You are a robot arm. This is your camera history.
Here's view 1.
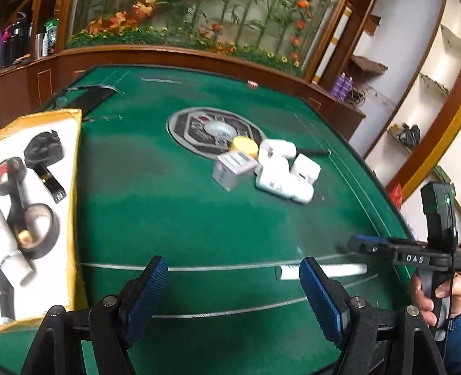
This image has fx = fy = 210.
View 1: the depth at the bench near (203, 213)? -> 23.4cm
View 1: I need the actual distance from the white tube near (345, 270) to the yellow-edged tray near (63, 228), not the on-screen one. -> 32.9cm
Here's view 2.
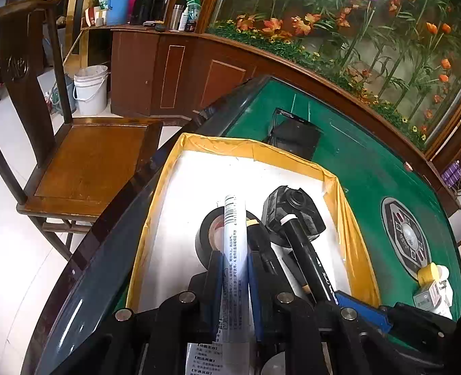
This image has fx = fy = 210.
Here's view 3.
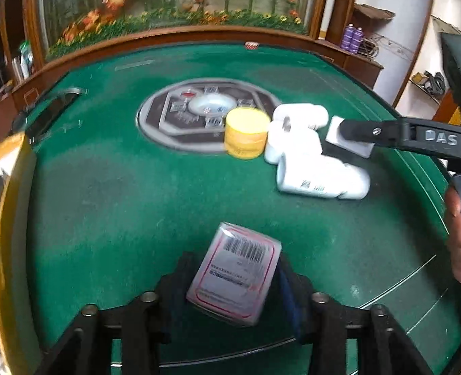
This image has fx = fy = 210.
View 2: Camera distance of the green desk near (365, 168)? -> 37.7cm
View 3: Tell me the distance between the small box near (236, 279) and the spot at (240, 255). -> 1.2cm
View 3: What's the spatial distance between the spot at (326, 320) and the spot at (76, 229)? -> 17.8cm
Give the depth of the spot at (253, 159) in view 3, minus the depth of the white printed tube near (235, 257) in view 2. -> 8.2cm
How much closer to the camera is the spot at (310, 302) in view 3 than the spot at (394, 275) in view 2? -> 14.3cm
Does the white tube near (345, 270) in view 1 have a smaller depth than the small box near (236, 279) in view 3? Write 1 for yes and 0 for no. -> 0
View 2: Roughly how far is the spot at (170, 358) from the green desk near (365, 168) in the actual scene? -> 46.1cm
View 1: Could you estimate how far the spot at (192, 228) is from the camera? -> 21.5cm
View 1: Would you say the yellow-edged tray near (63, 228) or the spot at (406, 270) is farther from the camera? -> The spot at (406, 270)
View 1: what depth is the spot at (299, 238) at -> 24.6cm
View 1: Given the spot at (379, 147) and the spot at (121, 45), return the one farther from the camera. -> The spot at (379, 147)
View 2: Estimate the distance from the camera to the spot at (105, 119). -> 64.3cm
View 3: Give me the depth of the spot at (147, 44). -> 91.1cm
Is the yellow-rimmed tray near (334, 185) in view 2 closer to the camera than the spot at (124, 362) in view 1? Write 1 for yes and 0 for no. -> 0
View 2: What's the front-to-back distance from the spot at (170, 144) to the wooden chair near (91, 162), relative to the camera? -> 25.7cm
